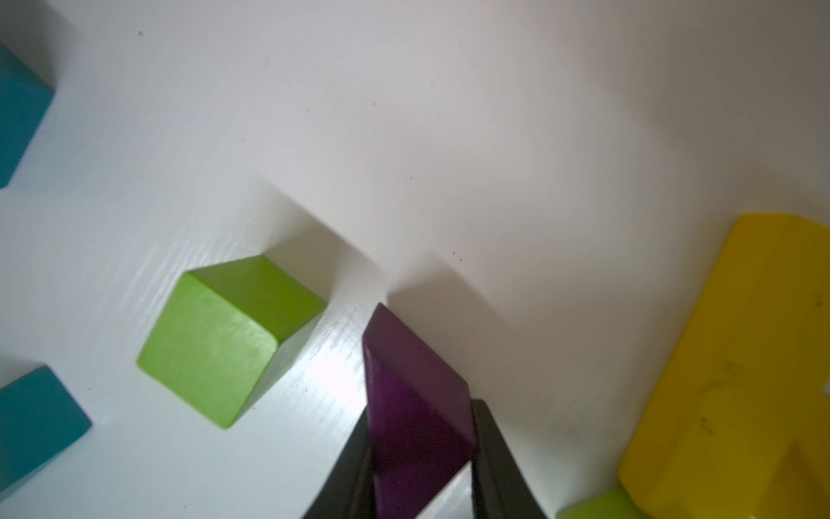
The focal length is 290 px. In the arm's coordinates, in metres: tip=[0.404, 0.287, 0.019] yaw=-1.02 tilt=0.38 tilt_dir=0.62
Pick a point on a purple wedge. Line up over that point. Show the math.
Purple wedge: at (412, 405)
Going straight down, the gripper lands at: (423, 420)
Error right in the picture ≈ -0.003 m
Error up in the picture ≈ 0.017 m
Picture right, in the arm's axes = (cos(yaw), sin(yaw)) = (cos(-1.02), sin(-1.02)) = (0.523, -0.852)
Picture up, in the arm's axes = (-sin(yaw), cos(yaw)) = (0.852, 0.523)
Move = error right × picture right + error up × picture up = -0.003 × (0.523, -0.852) + 0.017 × (0.852, 0.523) = (0.013, 0.011) m
Goal = tip + move = (0.404, 0.287) + (0.013, 0.011) = (0.417, 0.298) m
Distance to move = √(0.013² + 0.011²) = 0.017 m
Already lined up (within 0.02 m)? 0.017 < 0.02, so yes
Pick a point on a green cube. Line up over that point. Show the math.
Green cube: at (224, 341)
Going straight down, the gripper lands at: (423, 420)
Error right in the picture ≈ -0.052 m
Error up in the picture ≈ 0.031 m
Picture right, in the arm's axes = (cos(yaw), sin(yaw)) = (cos(-1.02), sin(-1.02)) = (0.523, -0.852)
Picture up, in the arm's axes = (-sin(yaw), cos(yaw)) = (0.852, 0.523)
Move = error right × picture right + error up × picture up = -0.052 × (0.523, -0.852) + 0.031 × (0.852, 0.523) = (-0.001, 0.061) m
Goal = tip + move = (0.404, 0.287) + (-0.001, 0.061) = (0.403, 0.348) m
Distance to move = √((-0.001)² + 0.061²) = 0.061 m
Already lined up (within 0.02 m)? 0.061 ≥ 0.02, so no
